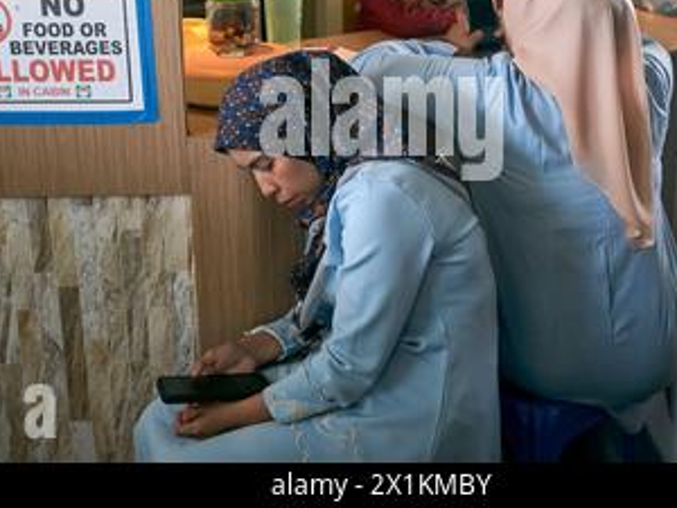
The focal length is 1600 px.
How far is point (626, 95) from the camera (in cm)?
266.6
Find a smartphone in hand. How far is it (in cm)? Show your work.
Pixel: (208, 387)
Edge pixels: (159, 391), (267, 382)
Span in the image = sqrt((267 - 159)**2 + (391 - 382)**2) = 108 px
True span ~ 17.3 cm
Depth = focal length * true span / span in the image = 1600 * 17.3 / 108 = 256.3 cm
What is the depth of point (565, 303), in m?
2.67
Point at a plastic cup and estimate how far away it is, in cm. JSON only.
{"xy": [283, 12], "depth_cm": 302.3}
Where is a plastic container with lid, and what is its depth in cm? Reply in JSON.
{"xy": [233, 16], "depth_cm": 290.3}
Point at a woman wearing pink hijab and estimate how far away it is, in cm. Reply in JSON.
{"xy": [572, 184], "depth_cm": 263.5}
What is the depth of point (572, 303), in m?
2.67
